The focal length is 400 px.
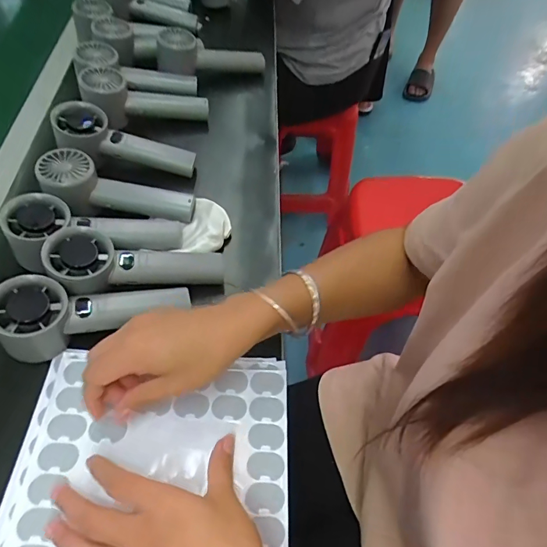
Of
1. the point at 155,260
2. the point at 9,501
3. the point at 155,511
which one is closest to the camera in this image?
the point at 155,511

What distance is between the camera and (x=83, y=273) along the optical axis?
1.158 feet

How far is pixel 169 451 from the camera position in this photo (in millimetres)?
325

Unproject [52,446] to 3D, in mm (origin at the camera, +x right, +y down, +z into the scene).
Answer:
(-175, 136, 316)

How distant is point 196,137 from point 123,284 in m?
0.27

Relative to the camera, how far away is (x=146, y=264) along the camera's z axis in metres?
0.38

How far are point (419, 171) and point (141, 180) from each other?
2.29 metres

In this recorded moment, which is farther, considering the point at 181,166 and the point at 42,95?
the point at 42,95

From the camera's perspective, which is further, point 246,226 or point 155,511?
point 246,226

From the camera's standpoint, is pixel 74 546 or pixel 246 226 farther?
pixel 246 226

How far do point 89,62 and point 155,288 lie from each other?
0.36 m

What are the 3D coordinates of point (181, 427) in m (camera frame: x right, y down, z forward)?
(-0.076, 0.128, 0.333)

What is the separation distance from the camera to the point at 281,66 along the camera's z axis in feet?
3.45

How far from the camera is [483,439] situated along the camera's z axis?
0.23 meters

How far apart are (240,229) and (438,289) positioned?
250 mm

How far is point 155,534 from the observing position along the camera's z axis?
0.799 feet

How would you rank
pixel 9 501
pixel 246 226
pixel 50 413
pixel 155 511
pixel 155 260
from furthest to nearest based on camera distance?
pixel 246 226
pixel 155 260
pixel 50 413
pixel 9 501
pixel 155 511

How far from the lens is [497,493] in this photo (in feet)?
0.72

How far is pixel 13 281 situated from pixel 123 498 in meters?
0.19

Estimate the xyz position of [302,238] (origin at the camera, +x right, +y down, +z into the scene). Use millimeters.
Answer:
(98, -120, 1366)

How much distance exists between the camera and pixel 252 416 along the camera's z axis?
341 mm

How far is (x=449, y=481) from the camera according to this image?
0.809 ft
